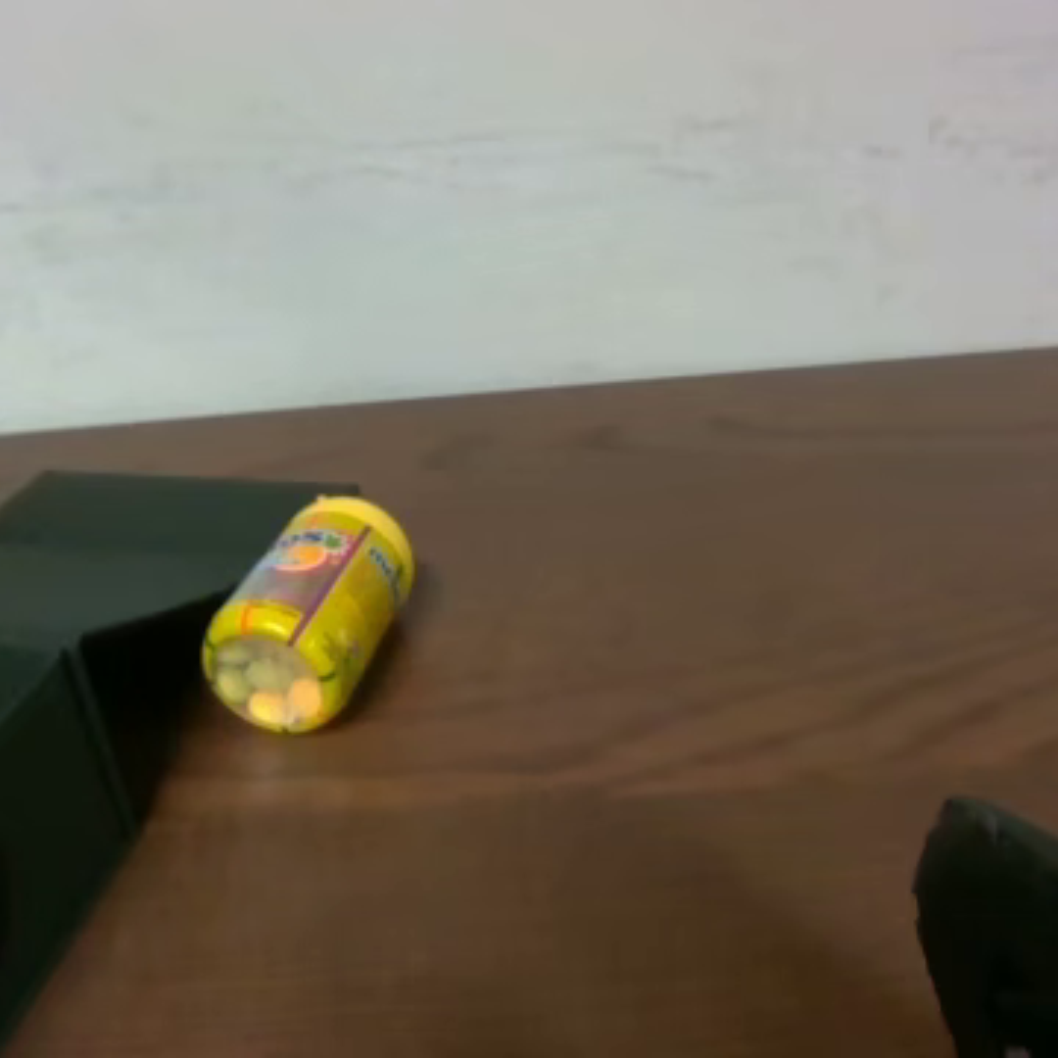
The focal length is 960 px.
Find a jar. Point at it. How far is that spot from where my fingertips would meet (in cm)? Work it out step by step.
Where the fingertips would meet: pixel (447, 875), depth ≈ 9.5 cm
Jar: pixel (310, 612), depth ≈ 33.1 cm
Forward = object depth - fingertip depth = 33.1 - 9.5 = 23.6 cm
Right of the fingertips ≈ -4.8 cm
Down from the fingertips ≈ -0.5 cm
Total distance = √(forward² + right² + down²) = √(23.6² + (-4.8)² + (-0.5)²) = 24.1 cm
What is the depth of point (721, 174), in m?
0.547
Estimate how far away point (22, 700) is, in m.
0.258
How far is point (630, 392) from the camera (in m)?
0.591
